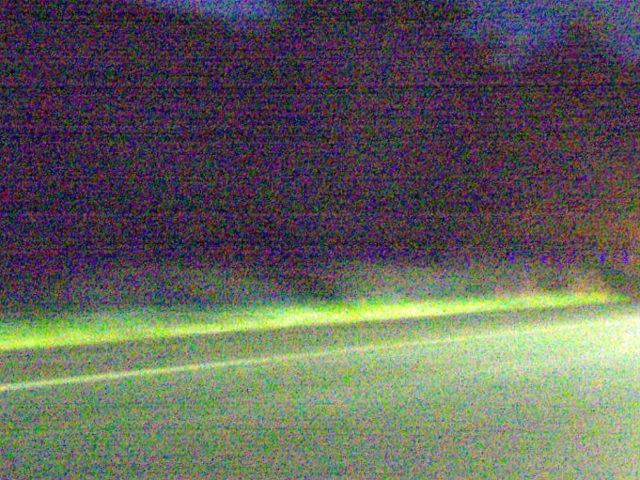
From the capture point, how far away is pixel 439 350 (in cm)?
1303

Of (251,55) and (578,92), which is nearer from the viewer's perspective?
(251,55)

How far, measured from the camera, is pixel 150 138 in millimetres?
21126

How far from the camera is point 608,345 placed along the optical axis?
46.5 feet

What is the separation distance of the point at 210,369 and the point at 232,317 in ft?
17.2

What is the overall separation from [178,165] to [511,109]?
1426cm

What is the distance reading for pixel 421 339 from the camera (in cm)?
1456

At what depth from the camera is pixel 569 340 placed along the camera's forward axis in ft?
48.5

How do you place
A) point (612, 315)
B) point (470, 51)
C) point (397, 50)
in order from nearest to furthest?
point (612, 315) → point (397, 50) → point (470, 51)

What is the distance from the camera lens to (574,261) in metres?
29.8

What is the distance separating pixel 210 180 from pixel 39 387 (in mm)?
14661

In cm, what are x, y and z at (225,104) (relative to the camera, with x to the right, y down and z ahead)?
(-265, -360, 2562)

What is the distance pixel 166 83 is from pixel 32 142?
637 centimetres

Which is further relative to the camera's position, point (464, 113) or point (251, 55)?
point (464, 113)

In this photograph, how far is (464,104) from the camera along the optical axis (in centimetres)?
3288

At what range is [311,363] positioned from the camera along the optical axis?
1160 centimetres

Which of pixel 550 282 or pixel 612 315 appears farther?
pixel 550 282

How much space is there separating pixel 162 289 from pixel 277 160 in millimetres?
11775

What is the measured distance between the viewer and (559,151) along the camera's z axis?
3493cm

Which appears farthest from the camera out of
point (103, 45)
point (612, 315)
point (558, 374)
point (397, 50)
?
point (397, 50)

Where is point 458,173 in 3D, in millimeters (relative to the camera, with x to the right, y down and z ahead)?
(4531, -2159, 32150)

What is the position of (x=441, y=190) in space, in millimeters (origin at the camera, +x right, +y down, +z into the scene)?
(3815, -1537, 30912)

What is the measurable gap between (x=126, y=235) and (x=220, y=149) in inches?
212
